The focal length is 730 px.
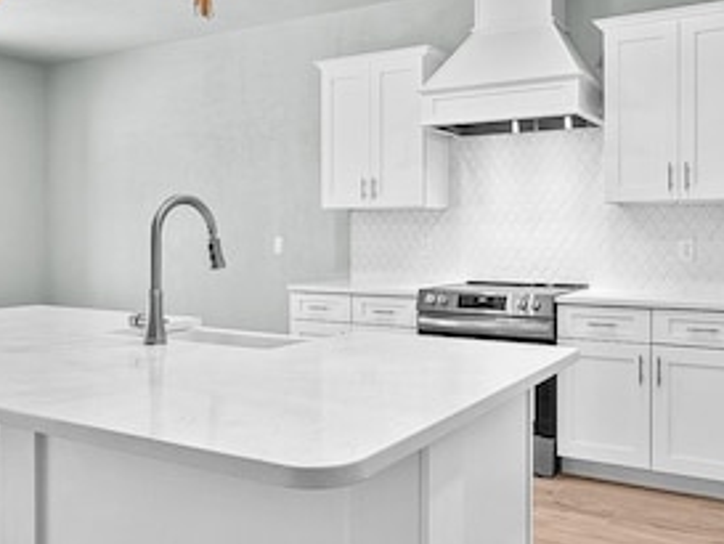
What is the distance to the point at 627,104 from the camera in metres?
3.65

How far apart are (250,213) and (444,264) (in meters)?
1.77

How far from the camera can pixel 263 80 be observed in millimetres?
5627

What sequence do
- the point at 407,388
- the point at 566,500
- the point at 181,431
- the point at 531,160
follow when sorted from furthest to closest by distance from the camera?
the point at 531,160, the point at 566,500, the point at 407,388, the point at 181,431

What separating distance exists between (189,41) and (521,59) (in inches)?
127

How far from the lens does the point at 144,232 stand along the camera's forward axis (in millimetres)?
6473

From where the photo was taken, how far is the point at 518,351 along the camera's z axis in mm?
1945

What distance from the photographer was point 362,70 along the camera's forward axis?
4.61 metres

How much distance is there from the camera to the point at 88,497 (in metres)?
1.72

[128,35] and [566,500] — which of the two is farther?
[128,35]

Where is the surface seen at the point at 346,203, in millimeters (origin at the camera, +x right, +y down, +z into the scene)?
(-74, -446, 4750)

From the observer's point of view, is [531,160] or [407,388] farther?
[531,160]

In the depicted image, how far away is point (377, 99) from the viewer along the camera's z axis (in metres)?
4.55

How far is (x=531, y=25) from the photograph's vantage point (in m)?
3.96

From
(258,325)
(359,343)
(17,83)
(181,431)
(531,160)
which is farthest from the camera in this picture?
(17,83)

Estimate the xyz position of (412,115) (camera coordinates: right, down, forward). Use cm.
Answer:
(33, -95, 443)

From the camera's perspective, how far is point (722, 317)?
320 cm

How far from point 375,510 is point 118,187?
228 inches

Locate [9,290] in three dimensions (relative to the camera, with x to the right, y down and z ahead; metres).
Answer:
(-3.04, 0.16, 6.90)

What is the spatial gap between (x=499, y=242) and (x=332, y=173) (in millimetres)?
1178

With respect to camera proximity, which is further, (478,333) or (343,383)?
(478,333)

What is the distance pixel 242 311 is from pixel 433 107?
2.47 meters

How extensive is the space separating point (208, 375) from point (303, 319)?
296cm
